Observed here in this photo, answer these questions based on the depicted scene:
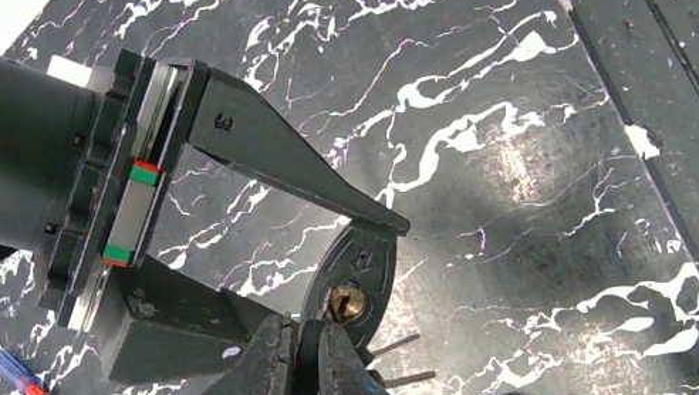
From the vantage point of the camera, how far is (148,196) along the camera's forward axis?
168mm

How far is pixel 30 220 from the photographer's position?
17.6 centimetres

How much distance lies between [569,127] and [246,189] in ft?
0.78

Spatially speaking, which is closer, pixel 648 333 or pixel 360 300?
pixel 360 300

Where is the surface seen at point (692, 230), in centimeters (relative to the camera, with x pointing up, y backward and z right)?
(-1.7, -31.0, 16.9)

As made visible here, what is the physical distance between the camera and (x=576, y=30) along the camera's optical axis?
35.4cm

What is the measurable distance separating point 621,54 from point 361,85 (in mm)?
160

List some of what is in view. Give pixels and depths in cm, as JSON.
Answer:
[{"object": "brass keyhole", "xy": [343, 299], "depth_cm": 18.5}, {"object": "table", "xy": [604, 125], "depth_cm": 33.8}]

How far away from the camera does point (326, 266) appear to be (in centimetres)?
18.8

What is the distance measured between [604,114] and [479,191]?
78mm

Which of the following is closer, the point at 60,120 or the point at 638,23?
the point at 60,120

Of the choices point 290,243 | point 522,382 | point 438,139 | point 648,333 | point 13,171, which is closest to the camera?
point 13,171

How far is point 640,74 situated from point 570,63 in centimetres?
3.6

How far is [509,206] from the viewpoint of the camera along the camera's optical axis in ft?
1.18

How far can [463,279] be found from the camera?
1.205ft

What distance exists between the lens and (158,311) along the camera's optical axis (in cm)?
18.2

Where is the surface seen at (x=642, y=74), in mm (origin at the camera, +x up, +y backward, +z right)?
(63, -335, 153)

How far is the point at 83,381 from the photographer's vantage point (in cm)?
55.4
